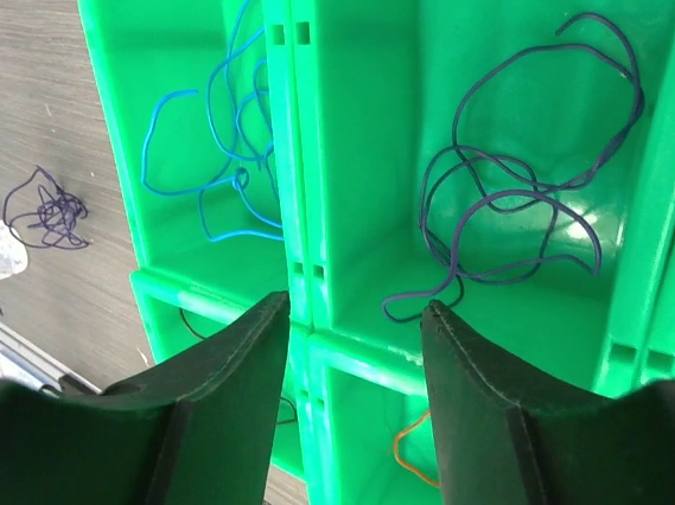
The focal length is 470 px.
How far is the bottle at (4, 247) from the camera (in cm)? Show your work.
True size ~ 5.9 cm
Edges: (4, 225), (4, 277)
Size in pixels = 277 - 225 = 52 px
Depth = focal length * true size / size in pixels = 470 * 5.9 / 52 = 53.3 cm
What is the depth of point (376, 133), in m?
0.194
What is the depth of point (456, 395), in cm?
9.5
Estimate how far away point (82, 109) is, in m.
0.367
